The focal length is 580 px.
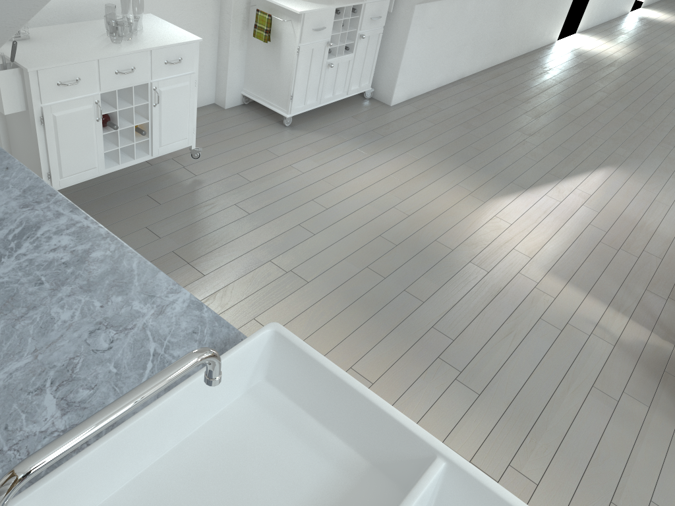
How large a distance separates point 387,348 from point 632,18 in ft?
34.8

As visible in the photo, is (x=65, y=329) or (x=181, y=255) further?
(x=181, y=255)

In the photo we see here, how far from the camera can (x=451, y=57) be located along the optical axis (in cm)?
589

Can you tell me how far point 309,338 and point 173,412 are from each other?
160 centimetres

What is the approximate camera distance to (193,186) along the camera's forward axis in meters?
3.72

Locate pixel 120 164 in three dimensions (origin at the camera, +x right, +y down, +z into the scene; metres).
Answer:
(-1.22, -0.40, 3.28)

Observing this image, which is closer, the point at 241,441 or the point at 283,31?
the point at 241,441

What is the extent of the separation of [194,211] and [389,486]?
2507 mm

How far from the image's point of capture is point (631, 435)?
8.81 ft

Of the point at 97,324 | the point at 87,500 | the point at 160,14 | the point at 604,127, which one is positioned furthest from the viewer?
the point at 604,127

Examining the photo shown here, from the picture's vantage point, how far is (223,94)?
15.3 feet

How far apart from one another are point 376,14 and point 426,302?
2717 millimetres

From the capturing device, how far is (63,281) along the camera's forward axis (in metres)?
1.50

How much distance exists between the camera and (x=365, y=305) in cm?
309

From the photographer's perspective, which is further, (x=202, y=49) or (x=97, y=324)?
(x=202, y=49)

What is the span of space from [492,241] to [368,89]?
2.15 meters

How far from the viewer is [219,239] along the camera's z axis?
332cm

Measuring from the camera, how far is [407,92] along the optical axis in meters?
5.48

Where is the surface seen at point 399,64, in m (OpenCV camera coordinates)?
(0.55, -1.50, 5.15)

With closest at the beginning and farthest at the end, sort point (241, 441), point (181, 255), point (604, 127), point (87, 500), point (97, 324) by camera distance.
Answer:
point (87, 500), point (241, 441), point (97, 324), point (181, 255), point (604, 127)

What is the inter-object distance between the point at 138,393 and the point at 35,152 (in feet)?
8.60

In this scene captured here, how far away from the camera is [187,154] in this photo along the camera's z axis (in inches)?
158

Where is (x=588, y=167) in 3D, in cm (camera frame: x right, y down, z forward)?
(216, -59, 503)
